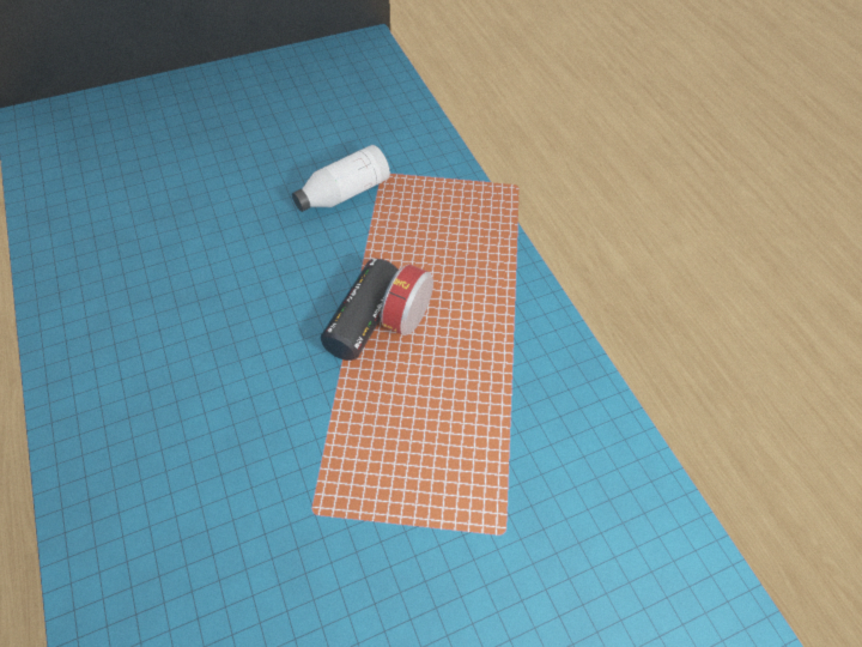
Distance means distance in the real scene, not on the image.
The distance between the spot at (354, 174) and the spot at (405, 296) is 10.0 inches.
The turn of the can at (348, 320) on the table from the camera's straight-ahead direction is 22 degrees.
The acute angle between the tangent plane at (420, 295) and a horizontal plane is 88 degrees.
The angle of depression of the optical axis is 56 degrees.
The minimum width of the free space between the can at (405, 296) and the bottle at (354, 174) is 7.1 inches.
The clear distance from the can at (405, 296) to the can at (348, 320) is 0.2 inches.
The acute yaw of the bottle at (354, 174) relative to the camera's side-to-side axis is 37 degrees.
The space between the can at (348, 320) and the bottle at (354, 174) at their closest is 5.1 inches.
